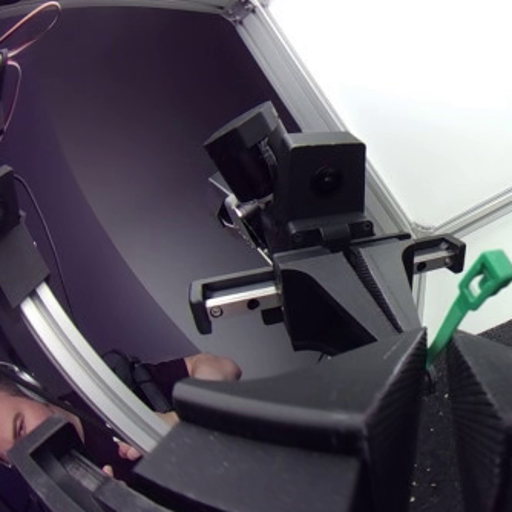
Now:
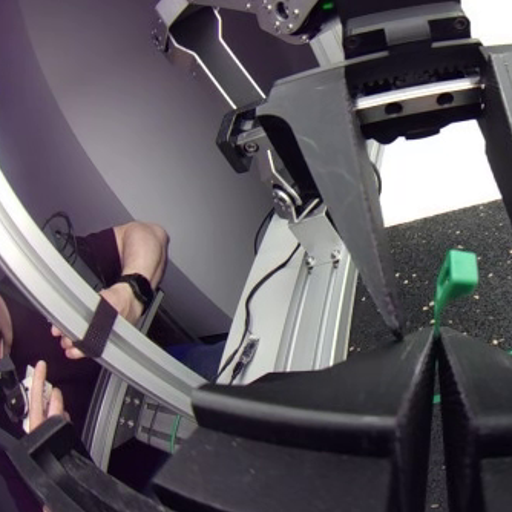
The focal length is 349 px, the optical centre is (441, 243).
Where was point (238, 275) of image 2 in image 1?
hidden
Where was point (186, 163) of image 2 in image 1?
hidden
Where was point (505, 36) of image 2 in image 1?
out of view
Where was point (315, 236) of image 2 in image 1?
hidden
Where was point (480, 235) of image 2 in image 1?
out of view
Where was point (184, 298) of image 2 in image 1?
hidden
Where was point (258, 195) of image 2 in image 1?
hidden
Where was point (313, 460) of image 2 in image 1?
on the gripper
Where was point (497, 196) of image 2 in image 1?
out of view
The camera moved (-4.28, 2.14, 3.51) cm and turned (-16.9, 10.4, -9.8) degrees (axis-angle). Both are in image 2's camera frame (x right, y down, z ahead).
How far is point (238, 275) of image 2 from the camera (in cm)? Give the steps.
Same point in image 1: hidden, so can't triangulate
Estimated depth ≈ 146.4 cm
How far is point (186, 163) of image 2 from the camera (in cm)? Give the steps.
Same point in image 1: hidden, so can't triangulate
Estimated depth ≈ 121.9 cm
